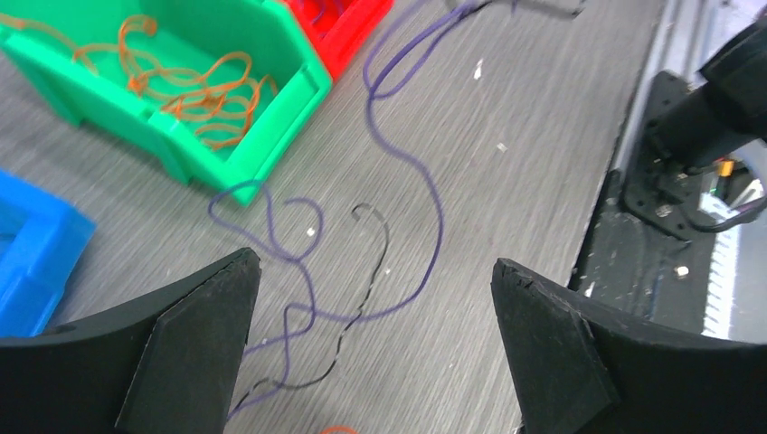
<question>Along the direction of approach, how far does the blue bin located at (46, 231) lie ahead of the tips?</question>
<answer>Approximately 1.6 inches.</answer>
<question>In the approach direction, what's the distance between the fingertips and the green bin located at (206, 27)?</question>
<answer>Approximately 8.7 inches.</answer>
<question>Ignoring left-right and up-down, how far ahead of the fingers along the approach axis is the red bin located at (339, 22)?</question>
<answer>Approximately 9.3 inches.</answer>
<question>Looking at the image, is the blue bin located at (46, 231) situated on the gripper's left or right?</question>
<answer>Left.</answer>
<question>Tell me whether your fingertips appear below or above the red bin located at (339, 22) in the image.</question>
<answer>Below.</answer>
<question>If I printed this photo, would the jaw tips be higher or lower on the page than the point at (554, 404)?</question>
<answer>Higher.</answer>
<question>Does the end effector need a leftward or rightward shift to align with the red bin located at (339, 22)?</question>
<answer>Left.</answer>
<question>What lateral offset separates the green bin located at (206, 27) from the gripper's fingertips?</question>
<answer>Left 5.2 inches.</answer>
